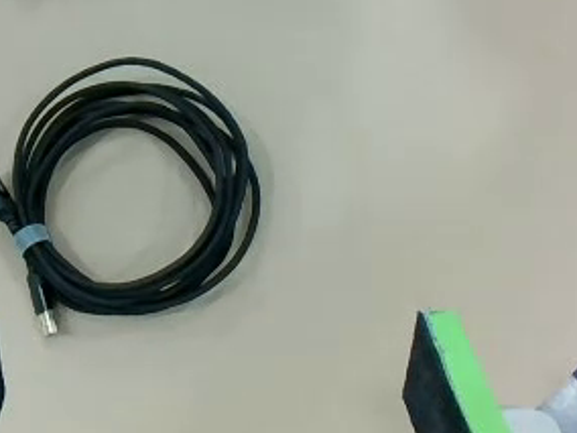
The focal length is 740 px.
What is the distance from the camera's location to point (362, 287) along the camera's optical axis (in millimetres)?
401

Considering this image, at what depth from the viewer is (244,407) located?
14.90 inches

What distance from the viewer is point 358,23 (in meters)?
0.44

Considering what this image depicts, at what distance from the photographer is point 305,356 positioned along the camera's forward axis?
1.275 ft

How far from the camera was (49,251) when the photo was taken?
36.8 cm

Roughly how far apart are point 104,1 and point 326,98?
14.9 cm

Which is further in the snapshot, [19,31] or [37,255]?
[19,31]

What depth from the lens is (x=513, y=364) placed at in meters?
0.40

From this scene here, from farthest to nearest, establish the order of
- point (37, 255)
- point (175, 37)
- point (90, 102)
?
1. point (175, 37)
2. point (90, 102)
3. point (37, 255)

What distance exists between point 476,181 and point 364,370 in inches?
5.04

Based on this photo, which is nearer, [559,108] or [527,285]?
[527,285]

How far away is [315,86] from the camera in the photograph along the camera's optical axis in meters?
0.43

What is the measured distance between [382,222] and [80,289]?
6.68 inches

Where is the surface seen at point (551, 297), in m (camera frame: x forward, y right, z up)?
(0.413, 0.155, -0.049)

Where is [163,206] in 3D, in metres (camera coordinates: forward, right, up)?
(0.401, -0.069, 0.005)

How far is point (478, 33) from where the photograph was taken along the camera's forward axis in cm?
45.0

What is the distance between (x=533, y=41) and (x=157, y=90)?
0.801 ft

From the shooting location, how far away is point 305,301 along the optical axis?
0.40 metres

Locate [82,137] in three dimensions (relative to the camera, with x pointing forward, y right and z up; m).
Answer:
(0.399, -0.115, 0.044)

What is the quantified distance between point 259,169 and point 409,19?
139 mm

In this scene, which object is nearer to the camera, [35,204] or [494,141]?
[35,204]

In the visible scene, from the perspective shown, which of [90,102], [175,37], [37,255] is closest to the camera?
[37,255]

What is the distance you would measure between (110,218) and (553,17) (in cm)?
31.5
